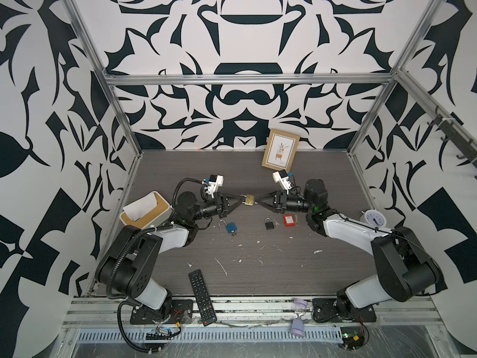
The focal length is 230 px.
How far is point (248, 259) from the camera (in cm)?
86.9
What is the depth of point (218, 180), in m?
0.789
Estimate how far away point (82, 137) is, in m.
0.838
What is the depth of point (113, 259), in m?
0.465
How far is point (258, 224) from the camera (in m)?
0.960
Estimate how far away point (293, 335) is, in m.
0.717
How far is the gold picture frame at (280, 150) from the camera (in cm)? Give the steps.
Edges: (265, 146), (295, 154)
True span ≈ 15.1 cm
Apparent span = √((295 − 265)² + (154 − 146)²) = 31 px
Distance from the camera = focal length × true span / apparent span = 230 × 15.1 / 31 = 112.0 cm
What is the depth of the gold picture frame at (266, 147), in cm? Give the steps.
Edges: (261, 166), (270, 128)
True span ≈ 19.4 cm
Apparent span = √((270 − 261)² + (166 − 128)²) = 39 px
Distance from the camera = focal length × true span / apparent span = 230 × 19.4 / 39 = 114.4 cm
